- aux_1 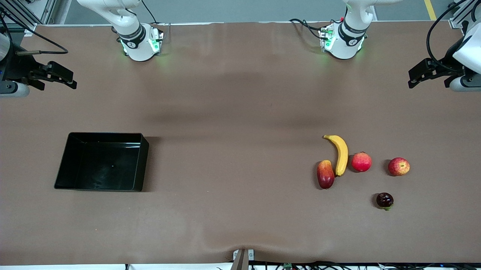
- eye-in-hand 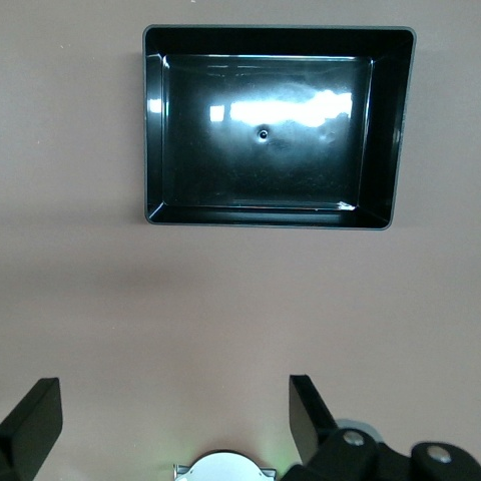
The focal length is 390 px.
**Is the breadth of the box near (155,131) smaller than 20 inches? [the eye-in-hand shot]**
yes

